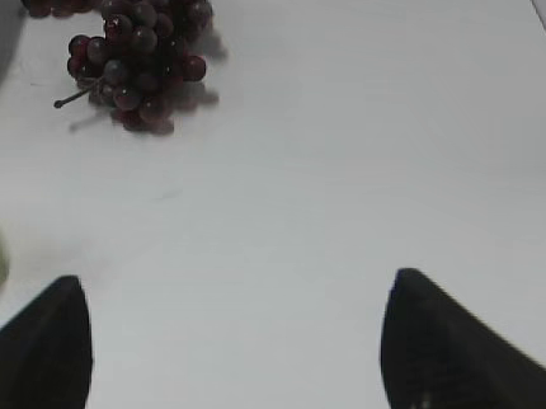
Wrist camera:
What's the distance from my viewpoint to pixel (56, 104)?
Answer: 41.9 centimeters
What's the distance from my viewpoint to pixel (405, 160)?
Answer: 43.9 centimeters
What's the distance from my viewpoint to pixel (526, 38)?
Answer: 52.0 centimeters
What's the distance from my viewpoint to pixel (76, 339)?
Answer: 10.8 centimeters
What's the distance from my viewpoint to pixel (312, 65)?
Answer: 48.8 centimeters
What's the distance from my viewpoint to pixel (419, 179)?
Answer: 43.0 centimeters
